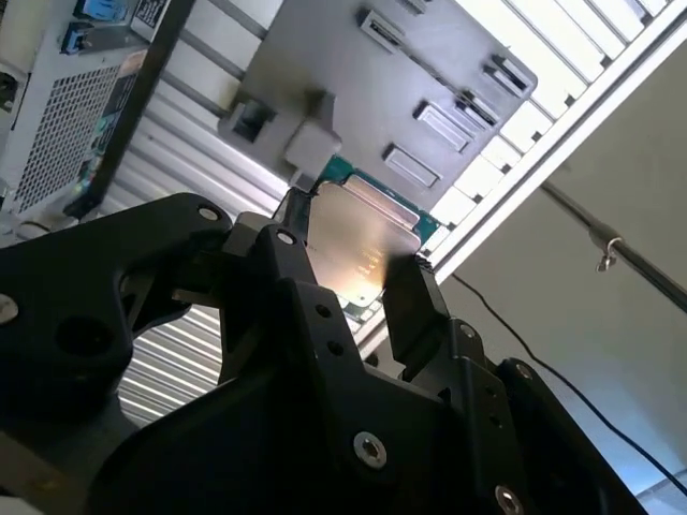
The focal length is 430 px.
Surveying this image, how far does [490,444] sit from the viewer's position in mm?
75

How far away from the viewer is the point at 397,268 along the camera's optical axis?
15.3 centimetres

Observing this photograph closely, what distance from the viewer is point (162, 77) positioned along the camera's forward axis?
37.5cm

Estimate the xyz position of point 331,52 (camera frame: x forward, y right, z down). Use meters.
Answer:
(0.361, -0.010, -0.175)

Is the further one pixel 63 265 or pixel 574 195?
pixel 574 195

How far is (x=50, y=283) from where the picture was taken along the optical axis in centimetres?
6.7

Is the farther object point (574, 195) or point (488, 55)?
point (574, 195)

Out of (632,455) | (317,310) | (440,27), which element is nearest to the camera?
(317,310)

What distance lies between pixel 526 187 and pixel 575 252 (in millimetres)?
1164

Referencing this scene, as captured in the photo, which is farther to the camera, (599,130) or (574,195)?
(574,195)

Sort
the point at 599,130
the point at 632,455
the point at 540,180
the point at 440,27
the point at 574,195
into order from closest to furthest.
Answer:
the point at 440,27
the point at 540,180
the point at 599,130
the point at 574,195
the point at 632,455

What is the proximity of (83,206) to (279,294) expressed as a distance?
15.14 inches

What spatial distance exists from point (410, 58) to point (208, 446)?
1.208 feet

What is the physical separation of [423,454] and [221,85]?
0.379m

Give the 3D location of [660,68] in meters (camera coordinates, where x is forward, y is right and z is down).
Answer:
(1.145, 0.867, -0.514)

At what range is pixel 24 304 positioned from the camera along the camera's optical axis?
62mm

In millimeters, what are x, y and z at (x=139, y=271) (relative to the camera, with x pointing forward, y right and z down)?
(83, -40, 3)

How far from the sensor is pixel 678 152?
126.6cm

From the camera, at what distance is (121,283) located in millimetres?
78

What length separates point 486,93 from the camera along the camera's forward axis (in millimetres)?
378

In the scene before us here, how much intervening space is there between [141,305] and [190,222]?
0.072 feet

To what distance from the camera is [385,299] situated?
15.6cm

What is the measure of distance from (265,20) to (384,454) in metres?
0.376
